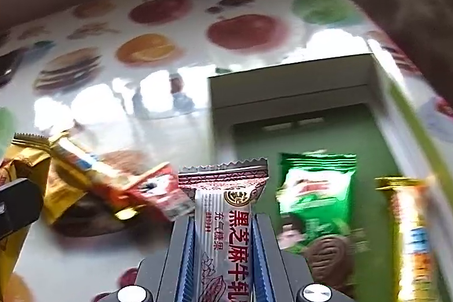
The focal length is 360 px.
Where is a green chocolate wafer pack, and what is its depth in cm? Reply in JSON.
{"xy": [314, 195], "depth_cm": 21.9}
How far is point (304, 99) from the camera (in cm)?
30.1
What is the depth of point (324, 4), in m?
0.423
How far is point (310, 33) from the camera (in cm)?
38.0
